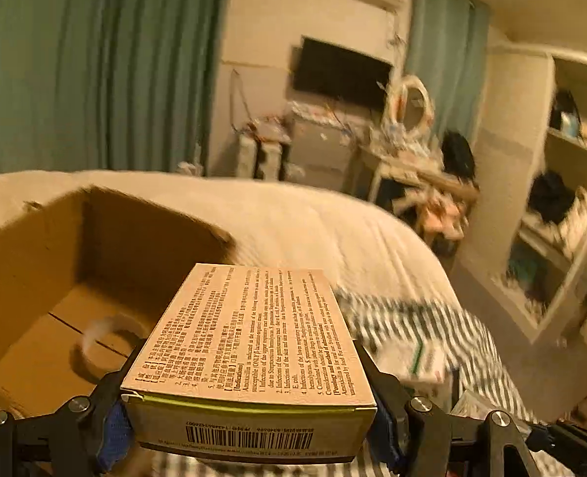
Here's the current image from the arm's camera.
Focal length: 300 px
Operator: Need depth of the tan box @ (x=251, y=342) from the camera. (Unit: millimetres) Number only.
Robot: 93
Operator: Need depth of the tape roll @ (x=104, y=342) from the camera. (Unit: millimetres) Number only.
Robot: 293
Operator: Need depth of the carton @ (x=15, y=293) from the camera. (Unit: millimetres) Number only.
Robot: 228
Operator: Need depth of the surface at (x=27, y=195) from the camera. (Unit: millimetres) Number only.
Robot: 466
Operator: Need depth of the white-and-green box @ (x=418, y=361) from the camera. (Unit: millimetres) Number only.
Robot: 273
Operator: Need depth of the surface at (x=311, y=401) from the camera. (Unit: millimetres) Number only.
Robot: 73
